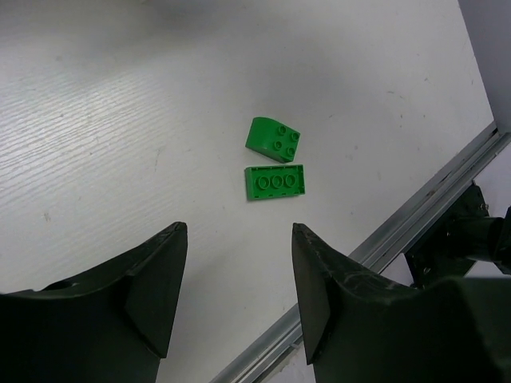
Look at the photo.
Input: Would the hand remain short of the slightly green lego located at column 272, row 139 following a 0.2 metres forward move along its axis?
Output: no
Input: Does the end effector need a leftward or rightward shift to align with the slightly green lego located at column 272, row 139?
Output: right
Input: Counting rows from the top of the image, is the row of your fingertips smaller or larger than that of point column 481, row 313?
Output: smaller
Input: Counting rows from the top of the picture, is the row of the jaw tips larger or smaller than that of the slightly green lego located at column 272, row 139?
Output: larger
